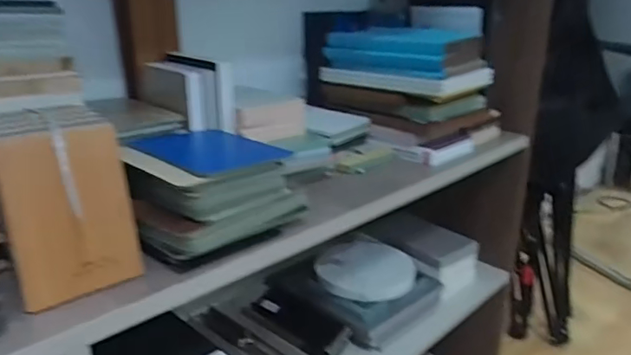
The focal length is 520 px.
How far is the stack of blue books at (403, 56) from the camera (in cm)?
78.3
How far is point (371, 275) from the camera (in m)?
0.790
